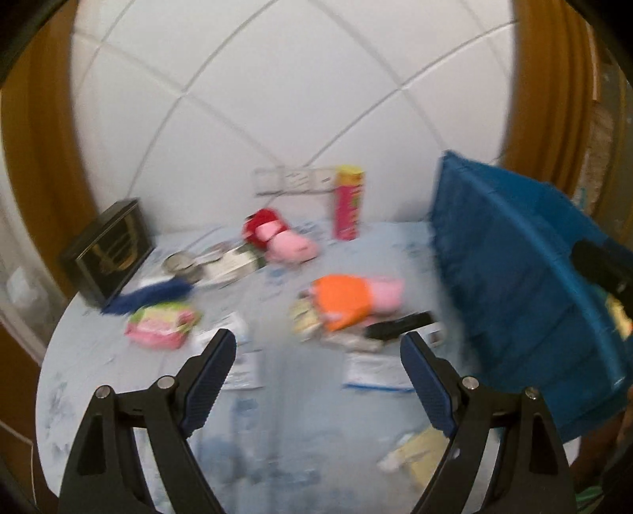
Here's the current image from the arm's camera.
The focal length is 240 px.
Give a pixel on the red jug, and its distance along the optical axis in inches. not in frame
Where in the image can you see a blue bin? 522,277
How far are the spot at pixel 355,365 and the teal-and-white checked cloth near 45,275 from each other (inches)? no teal-and-white checked cloth visible
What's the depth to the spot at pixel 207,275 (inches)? around 20.5 inches
